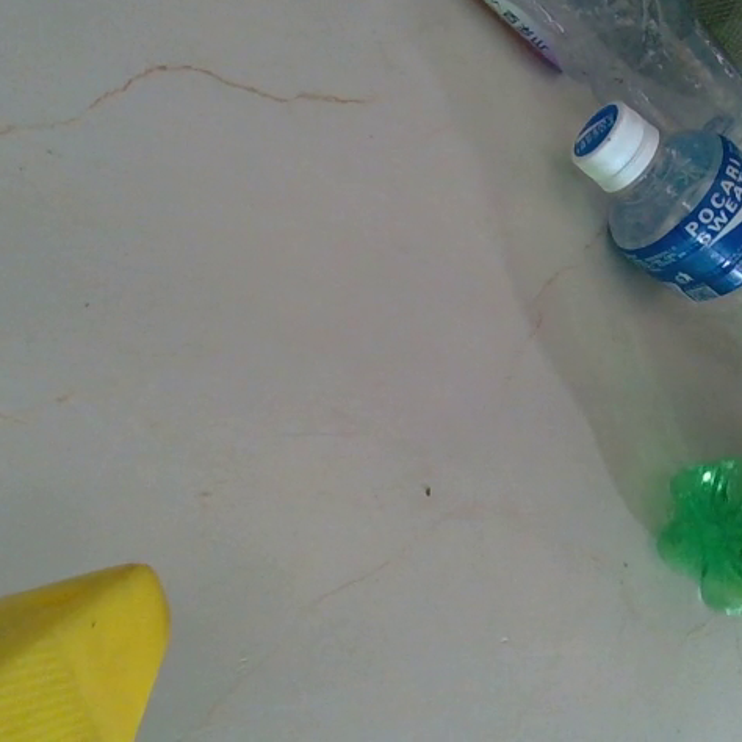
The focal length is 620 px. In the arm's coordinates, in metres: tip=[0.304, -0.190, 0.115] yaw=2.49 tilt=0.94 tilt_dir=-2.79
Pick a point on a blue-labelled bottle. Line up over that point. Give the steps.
Blue-labelled bottle: at (698, 216)
Going straight down, the gripper lands at: (262, 579)
Gap right in the picture ≈ 0.145 m
Gap up in the picture ≈ 0.133 m
Picture right, in the arm's axes = (cos(yaw), sin(yaw)) = (cos(2.49), sin(2.49)) = (-0.795, 0.606)
Picture up, in the arm's axes = (-sin(yaw), cos(yaw)) = (-0.606, -0.795)
Move = gap right × picture right + gap up × picture up = 0.145 × (-0.795, 0.606) + 0.133 × (-0.606, -0.795) = (-0.196, -0.018) m
Goal = tip + move = (0.304, -0.190) + (-0.196, -0.018) = (0.108, -0.208) m
Distance to move = √((-0.196)² + (-0.018)²) = 0.197 m
Already lined up (within 0.02 m)? 0.197 ≥ 0.02, so no
